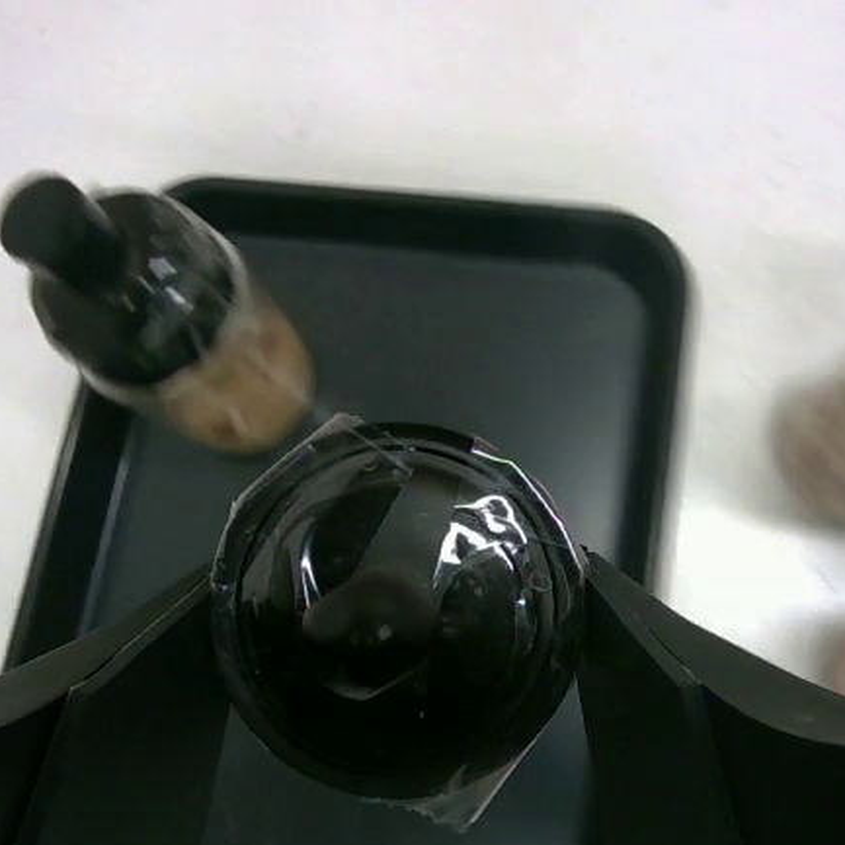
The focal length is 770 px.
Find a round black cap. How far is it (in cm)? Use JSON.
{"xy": [51, 229], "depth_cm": 19.3}
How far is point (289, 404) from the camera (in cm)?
30.6
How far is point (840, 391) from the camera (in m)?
0.295
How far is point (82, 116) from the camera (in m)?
0.372
